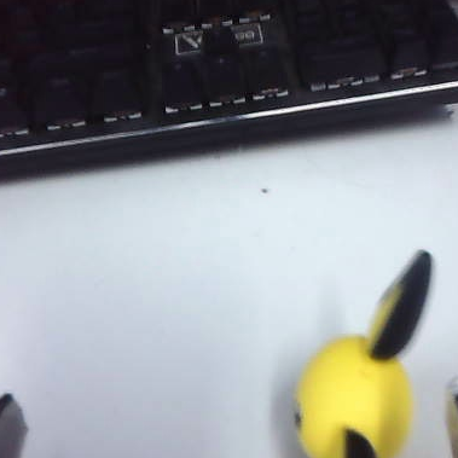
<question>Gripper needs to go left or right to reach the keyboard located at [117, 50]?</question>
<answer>Should be left.</answer>
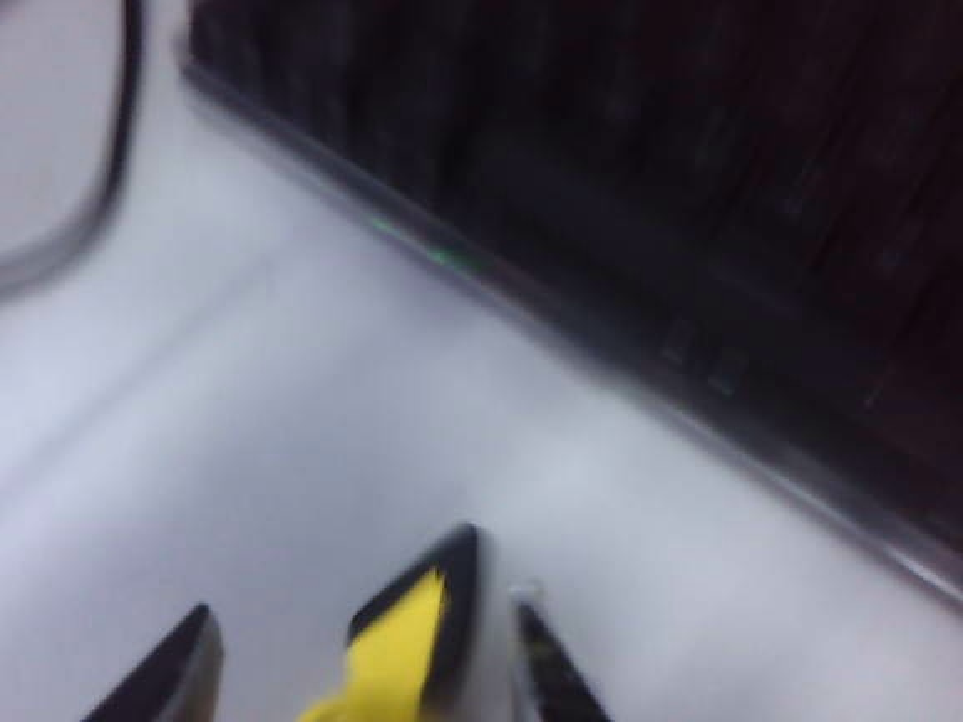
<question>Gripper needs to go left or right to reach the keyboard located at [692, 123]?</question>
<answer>Should be right.</answer>
